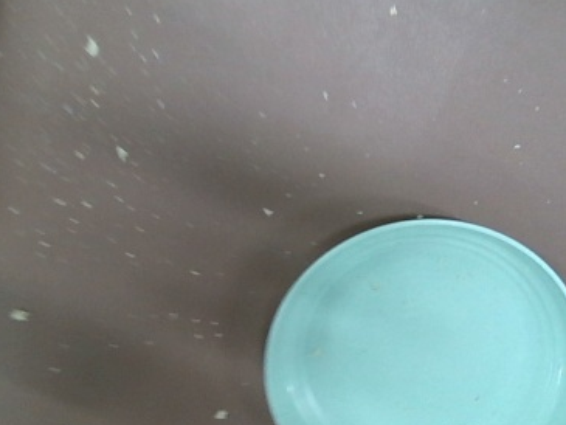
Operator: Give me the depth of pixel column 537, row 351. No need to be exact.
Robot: Approximately 37cm
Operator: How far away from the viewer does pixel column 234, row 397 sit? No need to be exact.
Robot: Approximately 41cm
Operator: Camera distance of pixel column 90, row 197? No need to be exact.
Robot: Approximately 39cm
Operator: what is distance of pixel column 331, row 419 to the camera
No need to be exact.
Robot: Approximately 40cm
